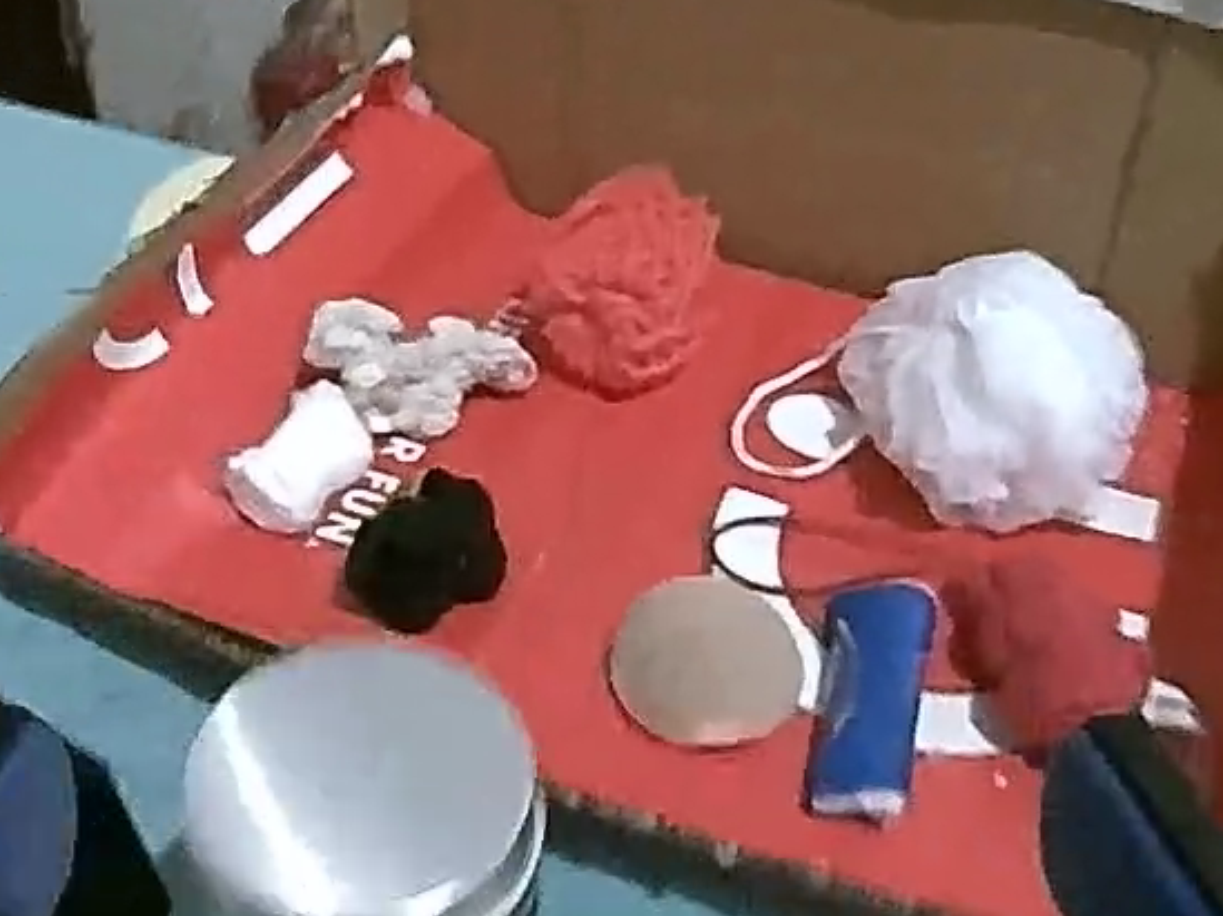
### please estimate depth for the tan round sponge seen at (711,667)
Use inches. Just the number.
14.3

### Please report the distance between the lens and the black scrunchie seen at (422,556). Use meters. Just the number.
0.366

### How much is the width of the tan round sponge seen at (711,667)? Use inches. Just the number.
2.2

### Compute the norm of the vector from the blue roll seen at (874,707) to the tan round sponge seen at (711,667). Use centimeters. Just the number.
4.6

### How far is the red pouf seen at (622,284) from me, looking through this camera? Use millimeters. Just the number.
444

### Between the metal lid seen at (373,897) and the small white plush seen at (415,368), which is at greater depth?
small white plush

